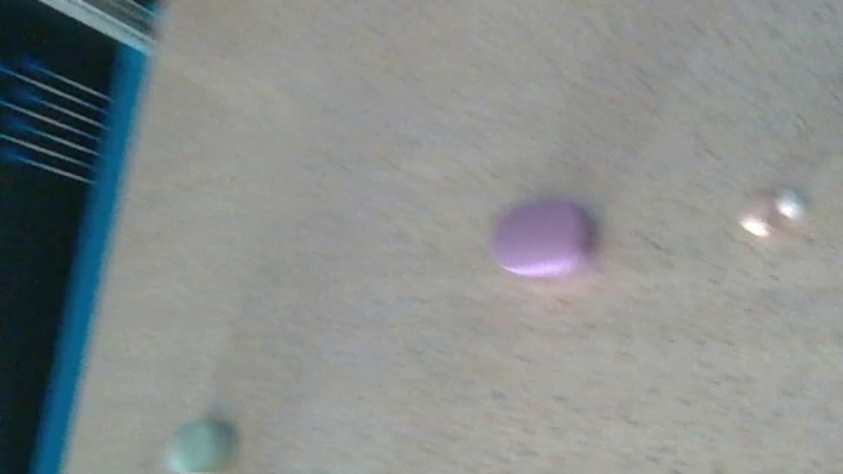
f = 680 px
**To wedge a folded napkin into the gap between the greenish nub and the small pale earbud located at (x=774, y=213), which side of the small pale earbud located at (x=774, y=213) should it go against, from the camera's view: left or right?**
left

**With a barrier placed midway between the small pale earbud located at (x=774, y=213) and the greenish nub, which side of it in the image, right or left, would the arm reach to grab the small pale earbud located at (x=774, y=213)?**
right

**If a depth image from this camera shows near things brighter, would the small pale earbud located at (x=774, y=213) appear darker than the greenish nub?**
no

